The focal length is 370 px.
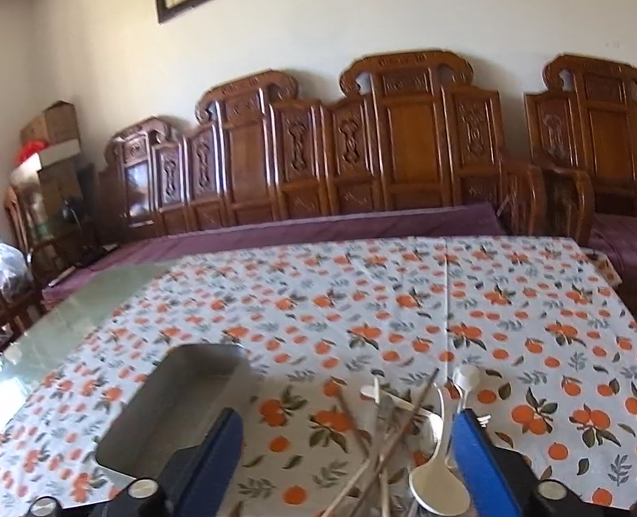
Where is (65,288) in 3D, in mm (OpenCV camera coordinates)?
(-1167, 83, 1411)

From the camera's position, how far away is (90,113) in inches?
73.69

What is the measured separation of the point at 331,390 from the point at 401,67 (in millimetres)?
1316

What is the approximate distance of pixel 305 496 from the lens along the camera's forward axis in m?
0.278

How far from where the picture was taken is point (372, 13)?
50.39 inches

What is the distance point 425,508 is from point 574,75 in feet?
5.063

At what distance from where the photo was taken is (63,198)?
1789mm

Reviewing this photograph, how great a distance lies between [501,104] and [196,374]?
1418 mm

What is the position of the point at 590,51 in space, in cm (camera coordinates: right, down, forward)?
(104.9, -91.5, 102.6)

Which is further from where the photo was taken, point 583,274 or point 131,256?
point 131,256

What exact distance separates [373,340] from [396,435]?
169mm

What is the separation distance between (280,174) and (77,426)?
1.304 m

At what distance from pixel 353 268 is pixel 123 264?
49.83 inches

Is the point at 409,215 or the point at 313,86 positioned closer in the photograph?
the point at 409,215

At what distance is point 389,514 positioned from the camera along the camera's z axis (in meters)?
0.241

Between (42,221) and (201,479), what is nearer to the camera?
(201,479)

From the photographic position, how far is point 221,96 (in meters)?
1.575

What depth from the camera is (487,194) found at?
50.81 inches

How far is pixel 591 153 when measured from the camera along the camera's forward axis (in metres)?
1.103

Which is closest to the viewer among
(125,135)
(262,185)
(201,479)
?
(201,479)

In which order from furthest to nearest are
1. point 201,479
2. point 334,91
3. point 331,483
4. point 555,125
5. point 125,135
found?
point 125,135 > point 334,91 > point 555,125 > point 331,483 > point 201,479

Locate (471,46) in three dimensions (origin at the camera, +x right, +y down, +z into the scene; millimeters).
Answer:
(573, -877, 1212)

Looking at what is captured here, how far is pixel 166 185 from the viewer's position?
1.782 m
